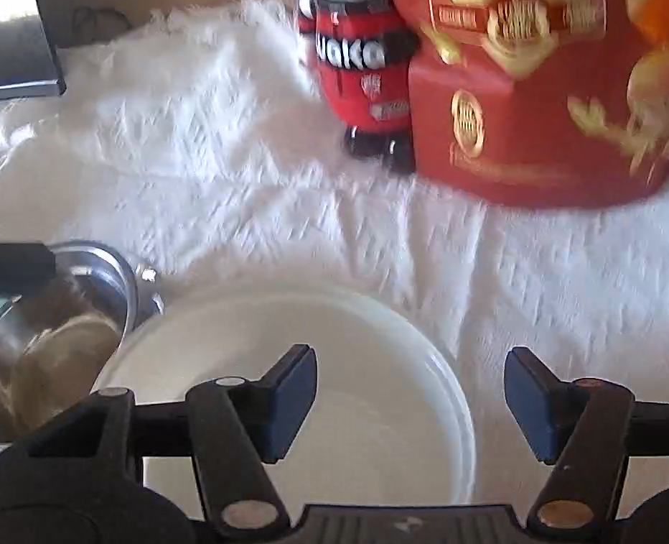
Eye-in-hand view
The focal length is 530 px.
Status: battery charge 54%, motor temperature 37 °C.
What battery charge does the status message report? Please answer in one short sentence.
The reported battery charge is 54%.

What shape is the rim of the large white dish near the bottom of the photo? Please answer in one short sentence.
The rim of the dish is round.

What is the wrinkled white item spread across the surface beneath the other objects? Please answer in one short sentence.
It is a white cloth.

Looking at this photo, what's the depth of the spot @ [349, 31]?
34 centimeters.

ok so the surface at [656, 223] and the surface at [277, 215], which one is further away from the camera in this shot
The surface at [277, 215].

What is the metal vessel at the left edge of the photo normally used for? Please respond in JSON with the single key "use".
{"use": "holding or cooking food or liquids"}

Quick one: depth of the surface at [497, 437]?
28 centimeters.

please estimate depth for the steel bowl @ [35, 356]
37 centimeters.

